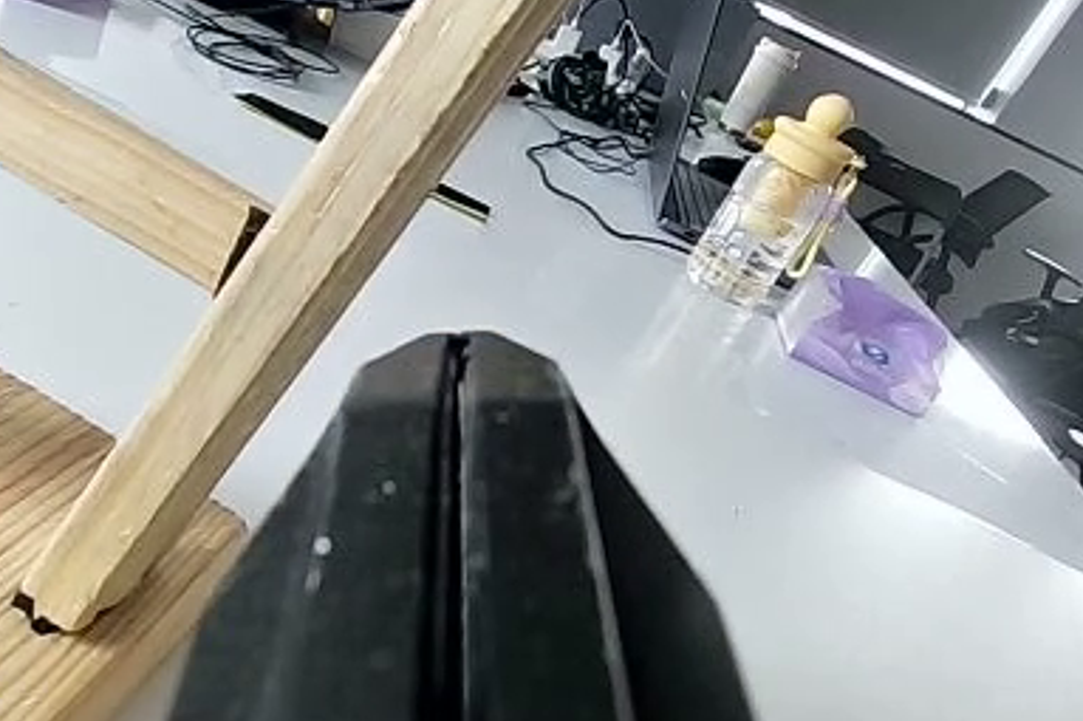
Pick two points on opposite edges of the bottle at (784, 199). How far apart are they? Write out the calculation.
True size ≈ 8.9 cm
Edges: (741, 173), (830, 228)
Apparent size = sqrt((830 - 741)^2 + (228 - 173)^2) = 105 px
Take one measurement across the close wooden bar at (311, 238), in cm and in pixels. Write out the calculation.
True size ≈ 2.4 cm
Edges: (275, 212), (366, 279)
Apparent size = sqrt((366 - 275)^2 + (279 - 212)^2) = 113 px
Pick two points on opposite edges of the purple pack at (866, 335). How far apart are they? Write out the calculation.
True size ≈ 8.0 cm
Edges: (845, 380), (887, 293)
Apparent size = sqrt((887 - 845)^2 + (380 - 293)^2) = 97 px
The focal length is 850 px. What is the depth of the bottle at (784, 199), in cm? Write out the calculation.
Distance = focal length * true size / apparent size = 850 * 8.9 / 105 = 72.0 cm
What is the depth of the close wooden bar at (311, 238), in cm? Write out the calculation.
Distance = focal length * true size / apparent size = 850 * 2.4 / 113 = 18.1 cm
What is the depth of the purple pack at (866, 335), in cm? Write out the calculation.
Distance = focal length * true size / apparent size = 850 * 8.0 / 97 = 70.1 cm
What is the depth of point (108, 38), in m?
0.67
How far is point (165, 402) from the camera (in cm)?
19.3
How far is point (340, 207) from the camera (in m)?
0.18
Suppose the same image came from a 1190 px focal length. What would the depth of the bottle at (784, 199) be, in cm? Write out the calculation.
Distance = focal length * true size / apparent size = 1190 * 8.9 / 105 = 100.9 cm
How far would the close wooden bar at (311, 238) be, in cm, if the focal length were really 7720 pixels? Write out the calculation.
Distance = focal length * true size / apparent size = 7720 * 2.4 / 113 = 164.0 cm
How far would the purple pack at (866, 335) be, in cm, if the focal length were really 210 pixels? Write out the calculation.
Distance = focal length * true size / apparent size = 210 * 8.0 / 97 = 17.3 cm
